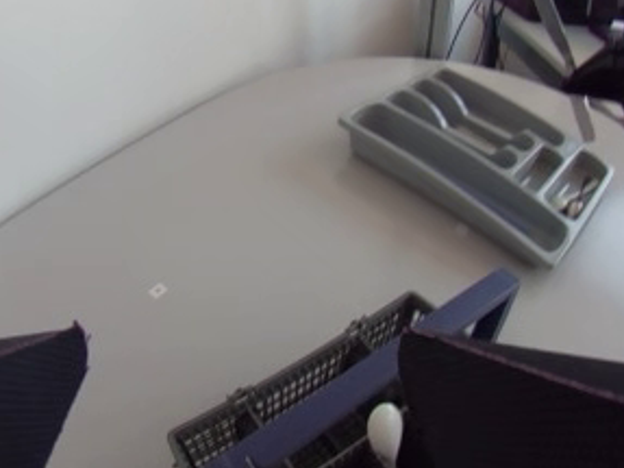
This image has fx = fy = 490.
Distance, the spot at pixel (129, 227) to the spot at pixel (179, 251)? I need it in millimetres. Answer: 85 millimetres
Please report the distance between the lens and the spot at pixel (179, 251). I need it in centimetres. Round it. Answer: 57 centimetres
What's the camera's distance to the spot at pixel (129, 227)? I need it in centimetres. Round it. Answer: 60 centimetres
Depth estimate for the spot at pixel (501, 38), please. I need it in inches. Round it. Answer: 54 inches
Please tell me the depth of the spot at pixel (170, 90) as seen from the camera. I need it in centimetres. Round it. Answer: 77 centimetres
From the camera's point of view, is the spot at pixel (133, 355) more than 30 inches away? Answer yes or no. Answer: no
